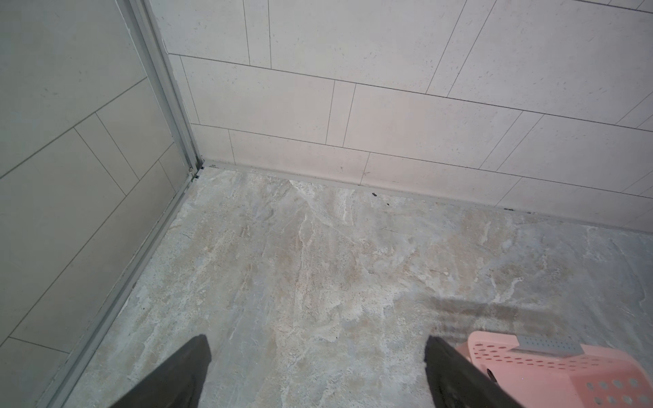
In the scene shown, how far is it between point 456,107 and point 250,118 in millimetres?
380

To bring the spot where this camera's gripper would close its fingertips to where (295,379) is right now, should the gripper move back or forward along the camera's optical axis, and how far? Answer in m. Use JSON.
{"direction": "forward", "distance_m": 0.193}

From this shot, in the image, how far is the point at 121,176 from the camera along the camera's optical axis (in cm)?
35.7

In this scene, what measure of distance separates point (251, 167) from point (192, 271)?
236 millimetres

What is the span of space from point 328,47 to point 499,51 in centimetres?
25.1

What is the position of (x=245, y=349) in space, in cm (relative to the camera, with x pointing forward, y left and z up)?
(30.1, 9.8, -17.1)

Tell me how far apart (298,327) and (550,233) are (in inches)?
21.85

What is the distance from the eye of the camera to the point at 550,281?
1.364ft

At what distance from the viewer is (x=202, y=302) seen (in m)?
0.328

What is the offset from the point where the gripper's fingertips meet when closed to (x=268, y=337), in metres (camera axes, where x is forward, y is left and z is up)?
(0.217, 0.069, -0.112)

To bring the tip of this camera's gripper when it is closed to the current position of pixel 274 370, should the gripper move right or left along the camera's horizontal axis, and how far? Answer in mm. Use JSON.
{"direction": "left", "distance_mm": 57}

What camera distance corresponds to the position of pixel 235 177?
482 millimetres

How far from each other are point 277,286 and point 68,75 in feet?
1.164

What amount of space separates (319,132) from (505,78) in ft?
1.030

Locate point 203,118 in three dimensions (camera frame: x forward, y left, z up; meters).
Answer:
(0.461, 0.234, 0.171)

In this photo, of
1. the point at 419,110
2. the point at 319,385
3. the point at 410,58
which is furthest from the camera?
the point at 419,110

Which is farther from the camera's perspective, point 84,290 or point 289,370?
point 84,290

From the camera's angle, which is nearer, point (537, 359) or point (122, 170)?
point (537, 359)

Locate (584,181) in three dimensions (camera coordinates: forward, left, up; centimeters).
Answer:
(47.2, -54.8, 5.6)

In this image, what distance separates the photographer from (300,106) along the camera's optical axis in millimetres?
423

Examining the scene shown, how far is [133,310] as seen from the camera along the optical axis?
31.3 centimetres

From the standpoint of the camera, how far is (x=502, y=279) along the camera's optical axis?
40.6 cm

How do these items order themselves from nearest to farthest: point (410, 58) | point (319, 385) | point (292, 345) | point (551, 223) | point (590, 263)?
1. point (319, 385)
2. point (292, 345)
3. point (410, 58)
4. point (590, 263)
5. point (551, 223)

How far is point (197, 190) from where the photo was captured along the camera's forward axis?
44.8 centimetres

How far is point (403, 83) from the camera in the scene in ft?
1.240

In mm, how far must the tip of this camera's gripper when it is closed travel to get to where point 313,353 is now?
249
